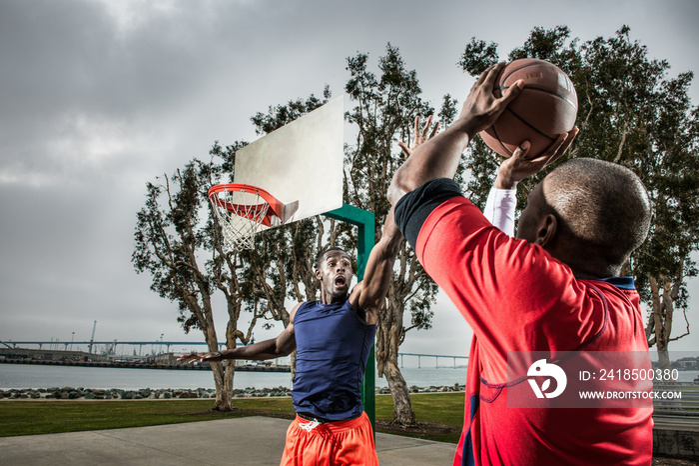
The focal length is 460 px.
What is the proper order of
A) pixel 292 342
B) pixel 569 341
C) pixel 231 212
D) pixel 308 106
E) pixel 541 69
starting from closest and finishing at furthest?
pixel 569 341, pixel 541 69, pixel 292 342, pixel 231 212, pixel 308 106

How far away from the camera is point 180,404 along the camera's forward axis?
17688 mm

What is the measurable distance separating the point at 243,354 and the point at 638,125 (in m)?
13.1

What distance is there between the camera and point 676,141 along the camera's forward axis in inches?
550

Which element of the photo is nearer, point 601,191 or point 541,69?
point 601,191

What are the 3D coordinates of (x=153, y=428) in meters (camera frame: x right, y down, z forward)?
(-4.01, 3.98, 9.38)

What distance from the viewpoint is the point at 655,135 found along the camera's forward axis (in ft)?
44.6

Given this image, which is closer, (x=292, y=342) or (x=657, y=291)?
(x=292, y=342)

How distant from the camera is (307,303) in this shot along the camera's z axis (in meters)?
4.21

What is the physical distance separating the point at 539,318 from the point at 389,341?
13168mm

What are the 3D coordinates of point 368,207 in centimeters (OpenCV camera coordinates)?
(61, -80, 1438)

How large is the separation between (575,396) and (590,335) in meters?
0.13

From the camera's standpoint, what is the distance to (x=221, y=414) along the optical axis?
13359 millimetres

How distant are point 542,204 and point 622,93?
1456cm

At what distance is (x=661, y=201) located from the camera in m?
11.7

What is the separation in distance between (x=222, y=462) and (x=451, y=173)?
22.4 feet

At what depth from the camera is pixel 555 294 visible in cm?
79

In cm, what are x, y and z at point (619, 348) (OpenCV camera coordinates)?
(53, 23, 91)

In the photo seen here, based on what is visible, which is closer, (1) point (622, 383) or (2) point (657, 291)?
(1) point (622, 383)

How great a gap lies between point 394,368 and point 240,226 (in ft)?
25.4

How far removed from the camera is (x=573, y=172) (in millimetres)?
1050

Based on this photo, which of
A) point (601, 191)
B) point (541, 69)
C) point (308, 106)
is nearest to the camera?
point (601, 191)

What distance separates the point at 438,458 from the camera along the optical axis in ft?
22.8
